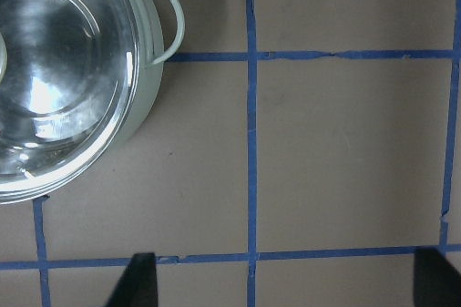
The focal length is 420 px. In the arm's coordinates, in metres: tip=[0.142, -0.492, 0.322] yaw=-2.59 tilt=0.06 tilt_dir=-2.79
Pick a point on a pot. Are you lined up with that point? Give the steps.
Pot: at (61, 54)
Spot straight below the gripper: (245, 128)
Error right in the image ≈ -0.184 m
Error up in the image ≈ 0.087 m
Image right, in the arm's axes = (cos(yaw), sin(yaw)) = (cos(-2.59), sin(-2.59)) = (-0.852, -0.524)
Image up, in the arm's axes = (-sin(yaw), cos(yaw)) = (0.524, -0.852)
Move = error right × image right + error up × image up = -0.184 × (-0.852, -0.524) + 0.087 × (0.524, -0.852) = (0.202, 0.022) m
Goal = tip + move = (0.142, -0.492) + (0.202, 0.022) = (0.344, -0.470) m
Distance to move = √(0.202² + 0.022²) = 0.203 m
Lined up (within 0.02 m)? 0.203 ≥ 0.02, so no
